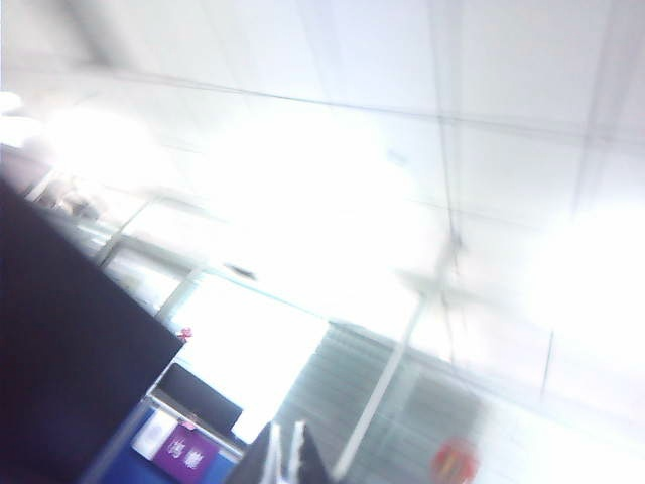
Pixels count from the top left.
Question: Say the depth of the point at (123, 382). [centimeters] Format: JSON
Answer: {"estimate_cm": 70.9}

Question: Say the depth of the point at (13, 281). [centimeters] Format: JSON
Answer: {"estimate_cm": 53.6}

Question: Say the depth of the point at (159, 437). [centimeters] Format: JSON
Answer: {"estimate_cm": 92.7}

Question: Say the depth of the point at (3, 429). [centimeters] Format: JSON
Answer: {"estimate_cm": 57.6}

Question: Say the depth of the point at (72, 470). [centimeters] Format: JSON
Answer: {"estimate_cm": 68.0}

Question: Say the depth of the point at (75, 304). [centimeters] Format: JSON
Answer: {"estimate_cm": 60.8}

